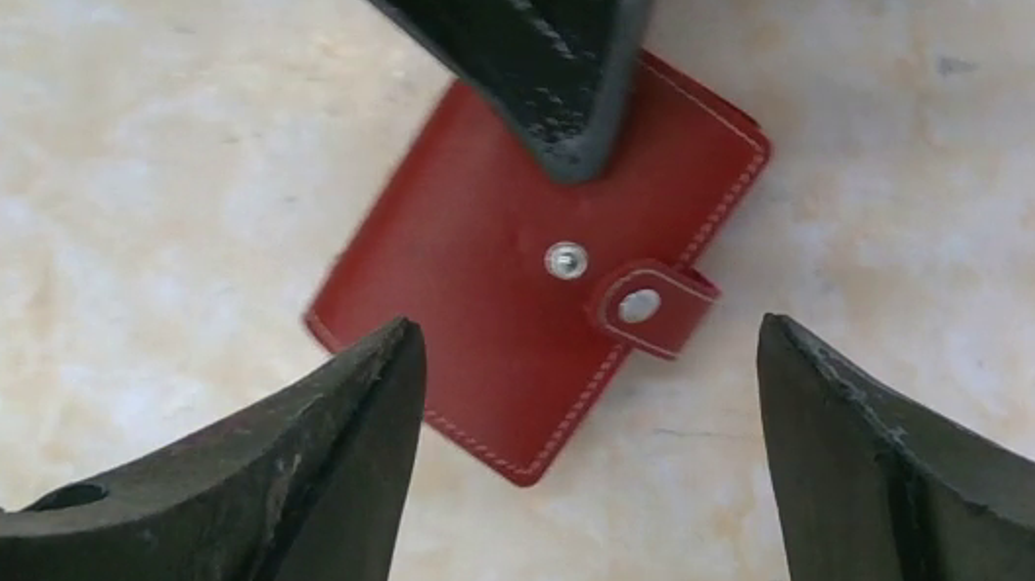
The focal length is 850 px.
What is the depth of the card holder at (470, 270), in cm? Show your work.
Actual span ≈ 10.4 cm
Edges: (429, 423), (668, 65)
Apparent span = √((668 - 429)² + (423 - 65)²) = 430 px
Depth = focal length × actual span / apparent span = 850 × 10.4 / 430 = 20.6 cm
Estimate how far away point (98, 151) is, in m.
0.221
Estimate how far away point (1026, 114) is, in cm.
22.7
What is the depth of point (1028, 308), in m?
0.234
